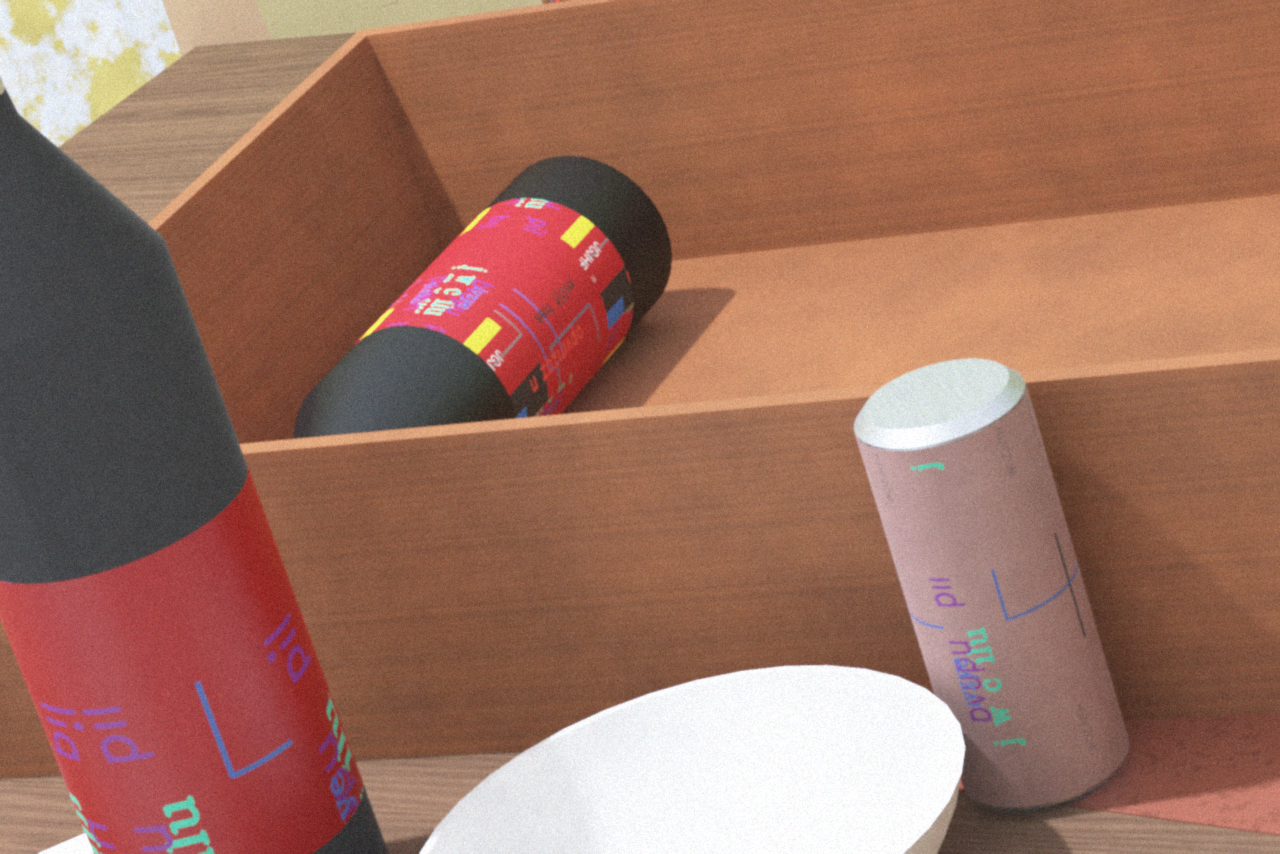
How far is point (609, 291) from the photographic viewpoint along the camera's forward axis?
1.77m

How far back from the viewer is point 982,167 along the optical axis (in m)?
1.81

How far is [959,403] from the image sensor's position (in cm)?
134.2

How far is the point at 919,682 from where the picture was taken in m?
1.45

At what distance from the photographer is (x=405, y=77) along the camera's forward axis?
6.231 ft

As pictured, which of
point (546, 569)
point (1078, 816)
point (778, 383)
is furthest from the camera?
point (778, 383)

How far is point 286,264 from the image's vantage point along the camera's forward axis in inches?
72.02

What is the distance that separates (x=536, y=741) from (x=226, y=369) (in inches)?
12.56

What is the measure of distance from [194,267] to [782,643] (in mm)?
402

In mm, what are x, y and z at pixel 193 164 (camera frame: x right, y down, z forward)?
(-217, -128, 2208)

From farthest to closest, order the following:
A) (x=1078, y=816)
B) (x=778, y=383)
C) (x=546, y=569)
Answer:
1. (x=778, y=383)
2. (x=546, y=569)
3. (x=1078, y=816)

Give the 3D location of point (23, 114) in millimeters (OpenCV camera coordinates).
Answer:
(-571, -290, 4205)

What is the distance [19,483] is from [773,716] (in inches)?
9.70

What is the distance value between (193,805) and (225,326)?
42.2 cm

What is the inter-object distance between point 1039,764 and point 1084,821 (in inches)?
0.87

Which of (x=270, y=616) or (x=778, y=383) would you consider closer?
(x=270, y=616)

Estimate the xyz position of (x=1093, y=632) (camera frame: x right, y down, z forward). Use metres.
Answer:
(0.138, 0.062, 1.378)

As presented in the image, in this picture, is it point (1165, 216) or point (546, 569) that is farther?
point (1165, 216)

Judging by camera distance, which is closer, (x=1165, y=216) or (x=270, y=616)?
(x=270, y=616)

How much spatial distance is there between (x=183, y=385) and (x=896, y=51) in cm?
51.3

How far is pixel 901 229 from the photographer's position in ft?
6.03

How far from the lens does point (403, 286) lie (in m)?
1.91

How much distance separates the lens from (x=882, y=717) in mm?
1391
